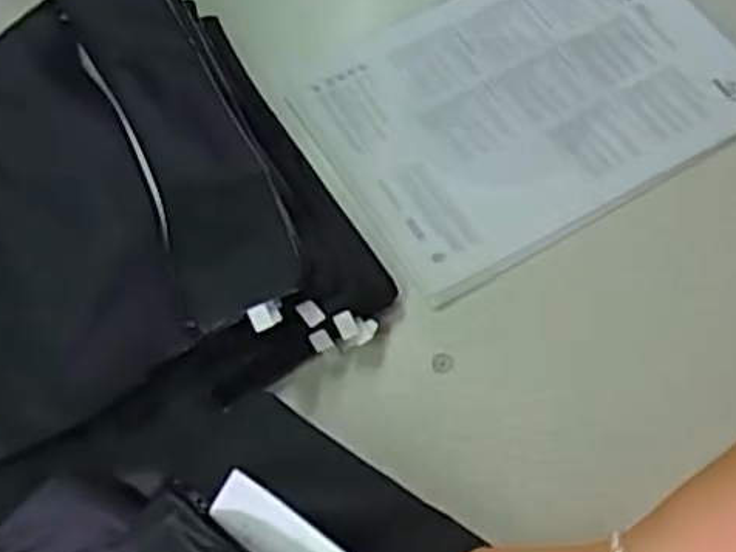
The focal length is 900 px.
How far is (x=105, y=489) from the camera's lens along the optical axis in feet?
1.523

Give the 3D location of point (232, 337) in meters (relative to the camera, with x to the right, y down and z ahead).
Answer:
(-0.074, 0.036, 0.518)

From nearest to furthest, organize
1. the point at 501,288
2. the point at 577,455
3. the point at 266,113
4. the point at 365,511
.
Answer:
the point at 365,511, the point at 577,455, the point at 501,288, the point at 266,113

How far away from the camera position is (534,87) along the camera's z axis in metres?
0.629

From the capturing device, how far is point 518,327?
0.551 meters

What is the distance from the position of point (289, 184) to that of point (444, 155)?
0.366 ft

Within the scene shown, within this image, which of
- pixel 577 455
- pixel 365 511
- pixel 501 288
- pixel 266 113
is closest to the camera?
pixel 365 511

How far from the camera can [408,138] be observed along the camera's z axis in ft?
2.029

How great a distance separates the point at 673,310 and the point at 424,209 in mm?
172

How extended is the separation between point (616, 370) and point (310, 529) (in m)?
0.217

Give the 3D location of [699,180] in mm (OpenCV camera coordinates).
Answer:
(221, -64, 580)

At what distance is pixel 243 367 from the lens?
0.529 meters

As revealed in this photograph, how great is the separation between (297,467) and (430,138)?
26.6 cm

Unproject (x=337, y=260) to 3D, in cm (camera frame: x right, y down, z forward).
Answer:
(-1.6, -0.8, 54.4)

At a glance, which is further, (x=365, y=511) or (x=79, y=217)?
(x=79, y=217)

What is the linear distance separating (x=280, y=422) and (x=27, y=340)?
7.72 inches

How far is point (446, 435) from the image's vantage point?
52.0 cm

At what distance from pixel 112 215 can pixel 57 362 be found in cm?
9.6

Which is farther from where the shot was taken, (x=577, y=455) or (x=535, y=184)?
(x=535, y=184)

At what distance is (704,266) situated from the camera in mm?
552

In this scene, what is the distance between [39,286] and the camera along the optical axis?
58.1 cm

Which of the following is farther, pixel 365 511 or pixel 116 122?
pixel 116 122

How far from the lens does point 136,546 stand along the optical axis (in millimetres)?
451
